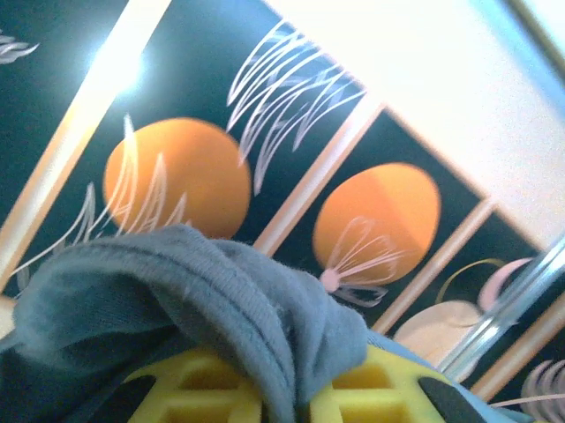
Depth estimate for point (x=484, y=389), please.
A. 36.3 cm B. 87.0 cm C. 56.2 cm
B
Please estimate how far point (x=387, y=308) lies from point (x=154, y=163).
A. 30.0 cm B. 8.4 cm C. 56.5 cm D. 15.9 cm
C
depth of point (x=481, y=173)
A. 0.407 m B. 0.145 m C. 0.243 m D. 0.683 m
D
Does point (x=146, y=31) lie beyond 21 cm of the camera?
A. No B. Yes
B
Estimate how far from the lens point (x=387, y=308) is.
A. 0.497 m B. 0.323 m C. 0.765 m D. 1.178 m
C
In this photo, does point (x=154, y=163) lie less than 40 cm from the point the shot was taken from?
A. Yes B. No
B
